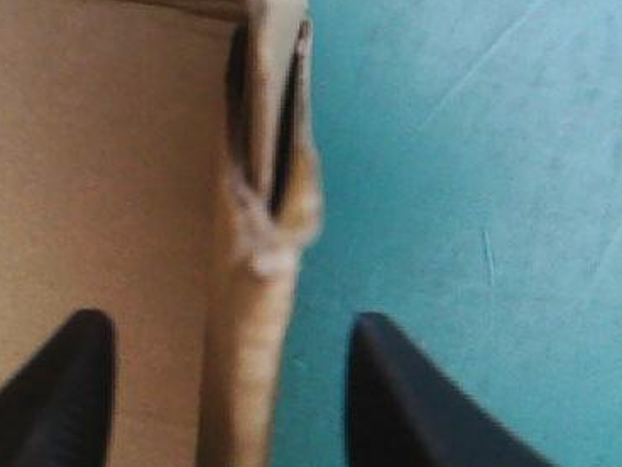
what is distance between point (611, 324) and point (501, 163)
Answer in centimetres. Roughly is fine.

4

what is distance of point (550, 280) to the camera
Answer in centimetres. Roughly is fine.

19

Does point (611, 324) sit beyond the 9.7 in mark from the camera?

no

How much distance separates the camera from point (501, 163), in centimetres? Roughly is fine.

18

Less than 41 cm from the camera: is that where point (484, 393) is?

yes

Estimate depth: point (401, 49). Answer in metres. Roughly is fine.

0.17

